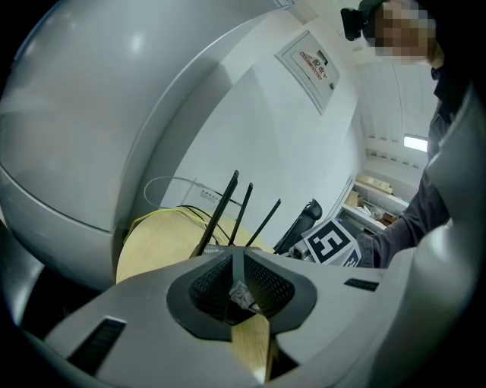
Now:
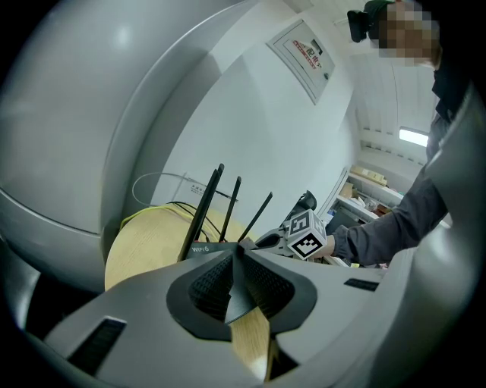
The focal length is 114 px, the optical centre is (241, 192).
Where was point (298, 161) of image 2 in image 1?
[305, 169]
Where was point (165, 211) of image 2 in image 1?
[177, 213]
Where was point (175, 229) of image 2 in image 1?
[186, 232]
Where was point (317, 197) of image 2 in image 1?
[322, 206]
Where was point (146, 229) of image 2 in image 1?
[159, 230]
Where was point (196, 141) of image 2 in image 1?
[208, 148]
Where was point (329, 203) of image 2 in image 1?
[335, 212]
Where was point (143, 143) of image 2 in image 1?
[155, 148]
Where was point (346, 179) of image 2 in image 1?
[352, 187]
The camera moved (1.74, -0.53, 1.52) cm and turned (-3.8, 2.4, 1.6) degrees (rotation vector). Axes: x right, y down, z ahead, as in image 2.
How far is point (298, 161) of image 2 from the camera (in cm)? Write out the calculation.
Match in image 1: (305, 169)
Lens distortion: too large to triangulate
Estimated depth: about 71.1 cm
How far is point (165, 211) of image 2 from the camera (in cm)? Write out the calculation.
Match in image 1: (177, 213)
Lens distortion: too large to triangulate
Estimated depth: about 32.7 cm
